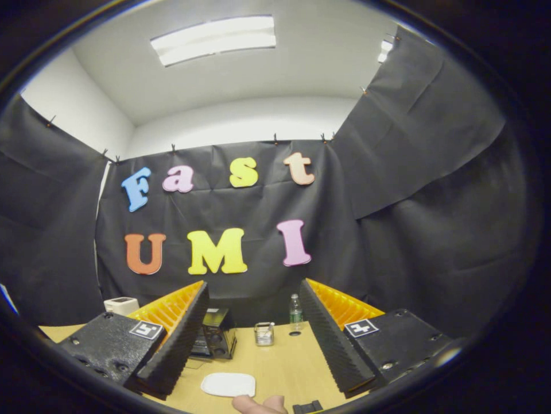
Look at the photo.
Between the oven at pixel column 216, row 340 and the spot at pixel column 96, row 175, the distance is 1573 mm.
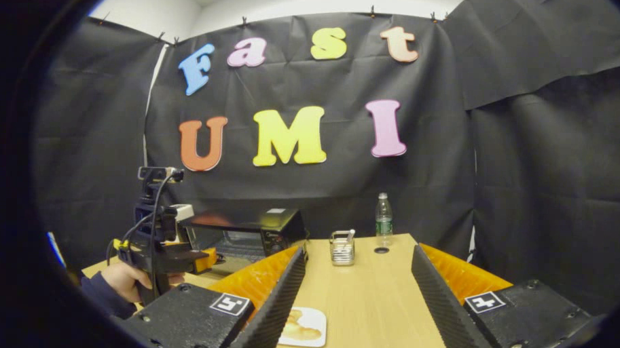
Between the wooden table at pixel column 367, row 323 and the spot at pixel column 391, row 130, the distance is 888 mm.
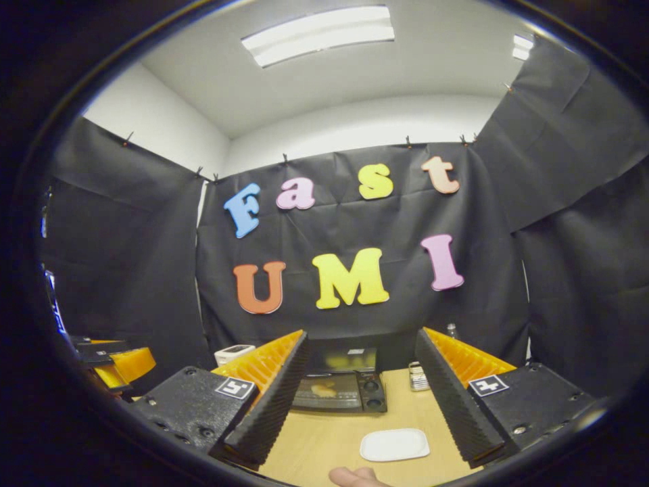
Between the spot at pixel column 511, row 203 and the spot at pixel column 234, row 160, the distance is 2782 mm.
